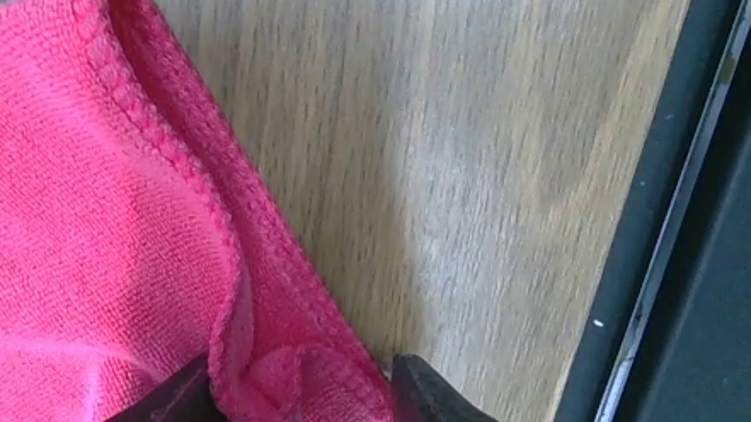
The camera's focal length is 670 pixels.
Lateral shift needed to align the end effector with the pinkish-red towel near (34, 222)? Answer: Left by 5.3 centimeters.
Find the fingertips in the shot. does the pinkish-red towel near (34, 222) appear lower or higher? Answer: Higher.
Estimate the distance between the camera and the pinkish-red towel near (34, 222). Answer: 13.1 centimeters.
